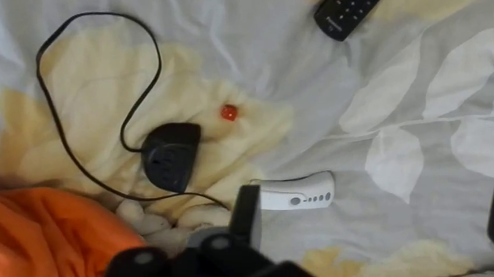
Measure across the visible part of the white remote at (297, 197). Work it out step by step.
Actual size: about 4.7 cm
Opposite edges: (295, 179), (299, 209)
Size in pixels = sqrt((299 - 295)^2 + (209 - 179)^2) = 30 px
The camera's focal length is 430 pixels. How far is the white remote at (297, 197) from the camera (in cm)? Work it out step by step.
Depth = focal length * actual size / size in pixels = 430 * 4.7 / 30 = 67.4 cm
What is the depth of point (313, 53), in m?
0.530
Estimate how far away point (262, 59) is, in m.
0.524
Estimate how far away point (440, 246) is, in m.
0.805
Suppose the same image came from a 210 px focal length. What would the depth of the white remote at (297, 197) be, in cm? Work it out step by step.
Depth = focal length * actual size / size in pixels = 210 * 4.7 / 30 = 32.9 cm
